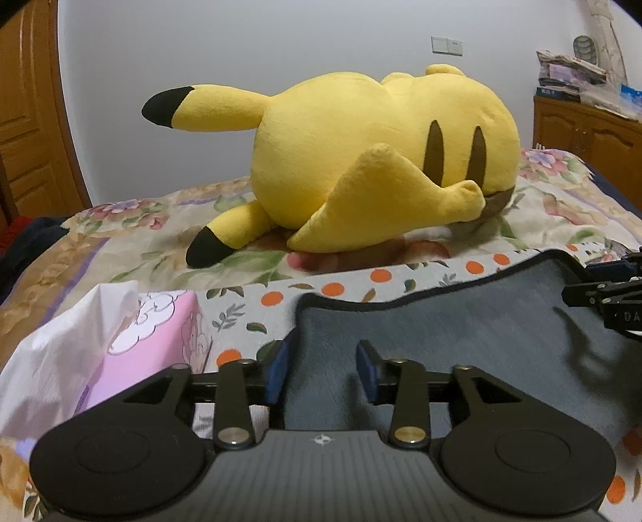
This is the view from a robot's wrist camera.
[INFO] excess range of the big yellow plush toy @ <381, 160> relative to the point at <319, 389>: 63 millimetres.
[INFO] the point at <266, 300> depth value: 272 millimetres.
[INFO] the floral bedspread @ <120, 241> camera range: 445 millimetres.
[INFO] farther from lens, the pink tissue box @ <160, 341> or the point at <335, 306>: The point at <335, 306>.
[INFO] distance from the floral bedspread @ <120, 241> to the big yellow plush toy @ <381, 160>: 468 millimetres.
